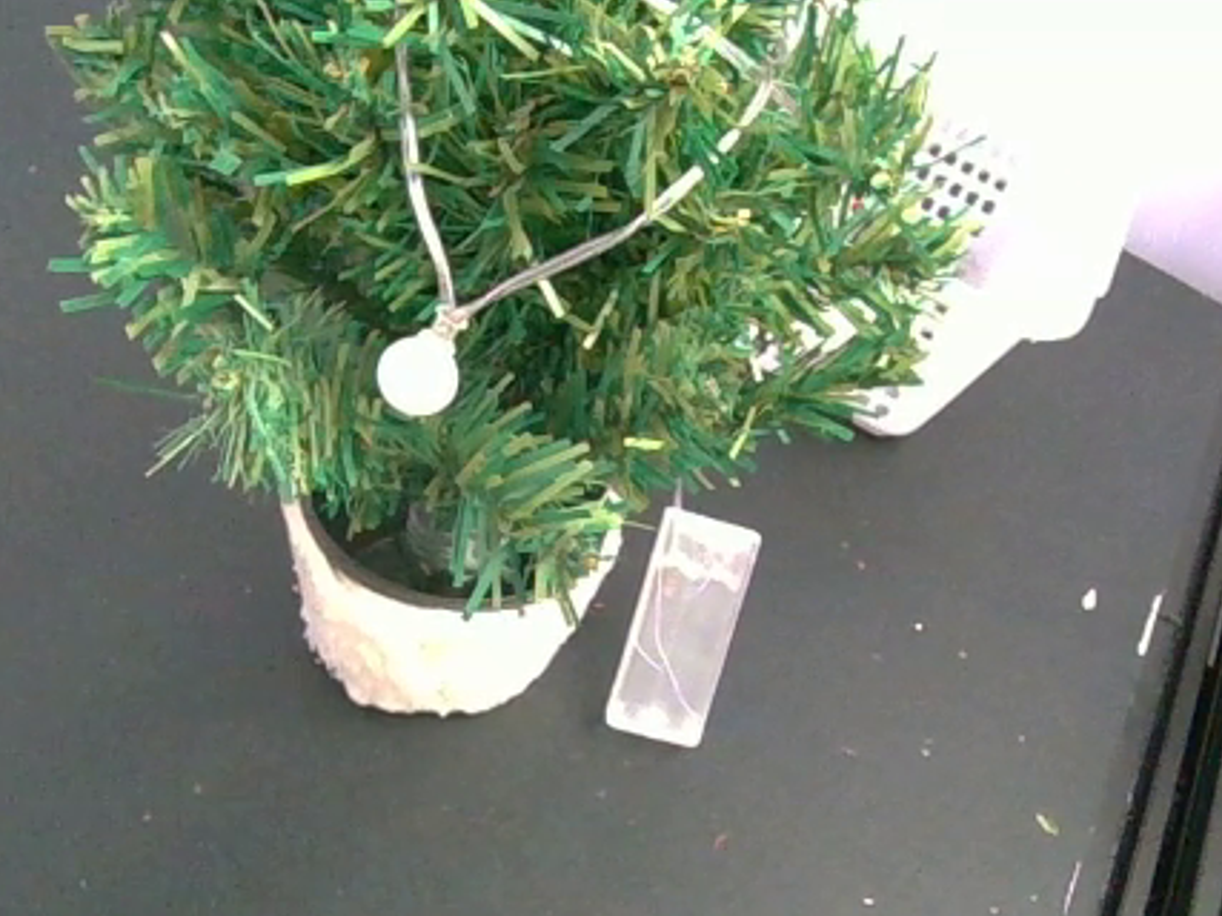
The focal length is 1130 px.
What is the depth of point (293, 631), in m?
0.377
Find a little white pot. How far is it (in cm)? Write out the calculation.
Pixel: (404, 654)
Endpoints: (300, 591), (532, 680)
Span in pixels = √((532 − 300)² + (680 − 591)²) = 248 px
Physical span ≈ 7.9 cm
Depth = focal length × physical span / span in pixels = 1130 × 7.9 / 248 = 36.0 cm
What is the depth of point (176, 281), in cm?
21.9
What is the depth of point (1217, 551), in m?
0.558
